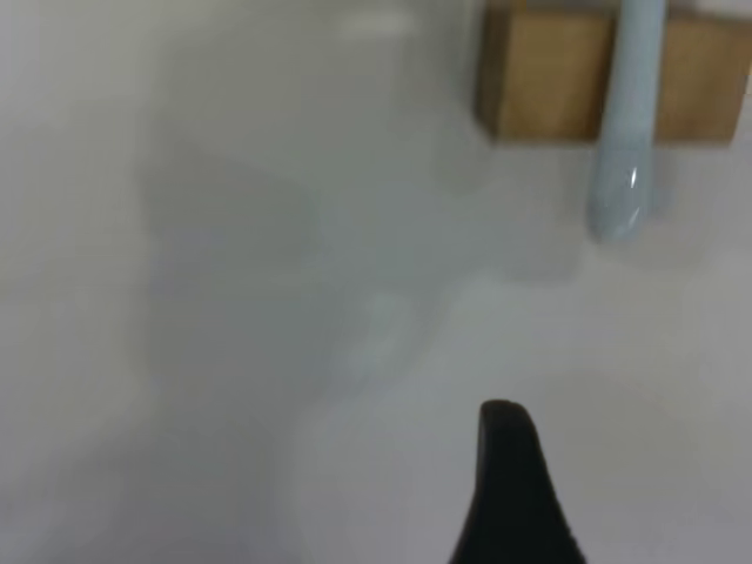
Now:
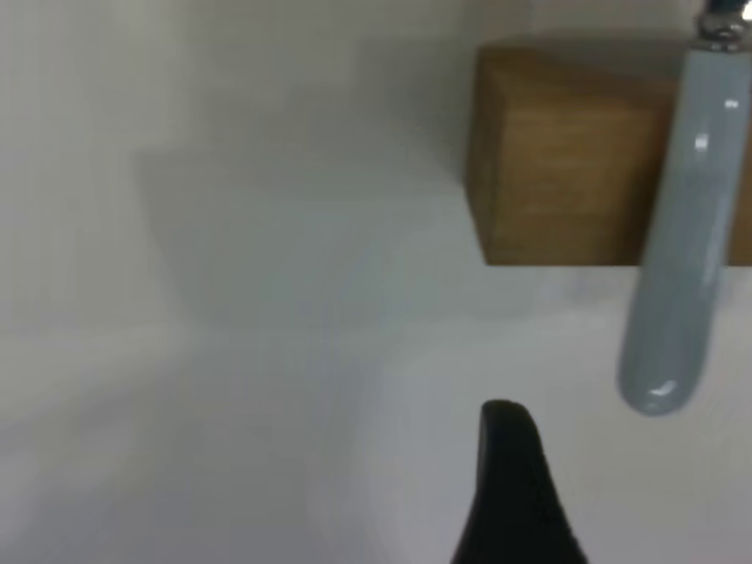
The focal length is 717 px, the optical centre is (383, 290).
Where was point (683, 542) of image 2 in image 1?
[652, 451]
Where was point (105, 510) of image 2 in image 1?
[173, 419]
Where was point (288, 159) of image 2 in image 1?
[348, 95]
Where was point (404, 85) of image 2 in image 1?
[432, 39]
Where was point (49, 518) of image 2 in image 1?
[125, 428]
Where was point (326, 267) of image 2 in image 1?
[370, 185]
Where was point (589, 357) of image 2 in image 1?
[567, 267]
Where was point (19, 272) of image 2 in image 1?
[140, 186]
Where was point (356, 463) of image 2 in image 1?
[385, 369]
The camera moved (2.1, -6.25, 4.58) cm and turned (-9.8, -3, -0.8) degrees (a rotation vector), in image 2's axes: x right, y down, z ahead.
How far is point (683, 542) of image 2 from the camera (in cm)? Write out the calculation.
Same point in image 1: (652, 451)
Lens distortion: small
With the camera's turn undone = (652, 451) rotated by (9.8, 3, 0.8) degrees = (687, 332)
Parallax in y = 332 - 542 = -210 px
Pixels from centre = 332 - 290 = 42 px
Depth = (focal length × move down - pixels from centre × move ahead) / parallax = (717 × (-6.25) - 42 × 4.58) / (-210) = (-4481.25 - 192.36) / (-210) = -4673.61 / (-210) = 22.3 cm
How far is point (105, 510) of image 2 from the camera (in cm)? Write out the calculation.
Same point in image 1: (173, 419)
Lens distortion: small
With the camera's turn undone = (173, 419) rotated by (9.8, 3, 0.8) degrees = (215, 291)
Parallax in y = 291 - 510 = -219 px
Pixels from centre = 291 - 290 = 1 px
Depth = (focal length × move down - pixels from centre × move ahead) / parallax = (717 × (-6.25) - 1 × 4.58) / (-219) = (-4481.25 - 4.58) / (-219) = -4485.83 / (-219) = 20.5 cm
